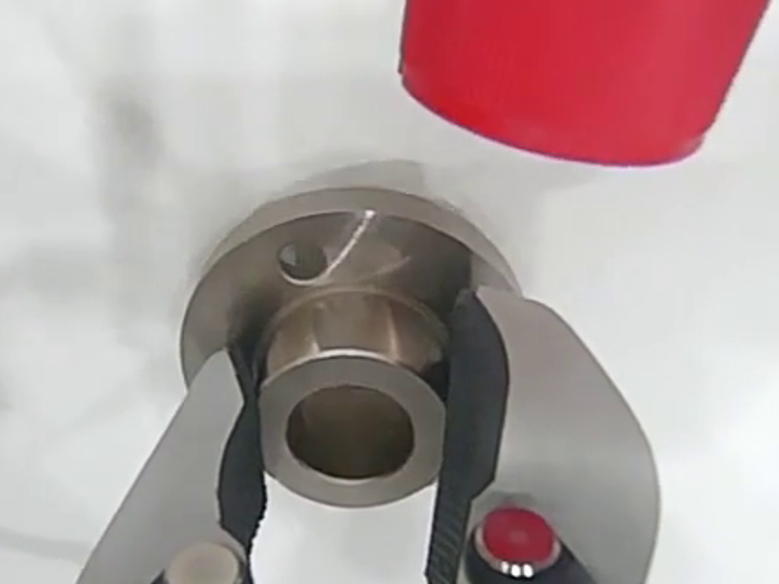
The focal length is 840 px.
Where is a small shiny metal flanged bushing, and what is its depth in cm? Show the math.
Location: (340, 290)
Edge pixels: (276, 477), (392, 193)
Apparent span = sqrt((392 - 276)^2 + (477 - 193)^2) = 307 px
Real span ≈ 4.7 cm
Distance = focal length * real span / apparent span = 840 * 4.7 / 307 = 12.9 cm
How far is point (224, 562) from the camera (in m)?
0.088
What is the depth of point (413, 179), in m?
0.129
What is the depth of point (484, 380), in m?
0.109
